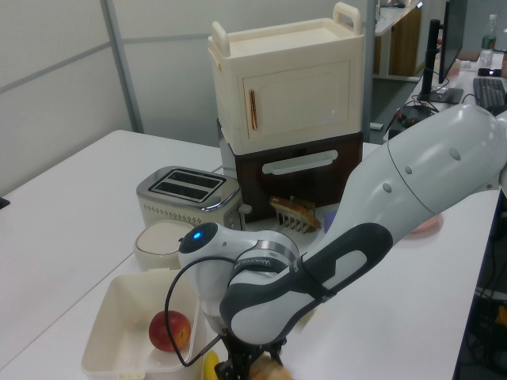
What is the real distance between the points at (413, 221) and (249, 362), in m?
0.42
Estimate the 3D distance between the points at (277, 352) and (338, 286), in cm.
34.5
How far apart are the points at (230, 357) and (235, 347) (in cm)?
4.3
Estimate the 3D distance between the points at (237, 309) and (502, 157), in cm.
36.4
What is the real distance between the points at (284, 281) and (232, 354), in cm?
27.8
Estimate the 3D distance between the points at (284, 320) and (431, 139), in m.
0.29
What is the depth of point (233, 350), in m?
0.81
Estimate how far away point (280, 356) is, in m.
0.91
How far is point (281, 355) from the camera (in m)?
0.91
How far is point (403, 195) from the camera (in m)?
0.56
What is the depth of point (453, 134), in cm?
53.5
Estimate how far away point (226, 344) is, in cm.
80.9
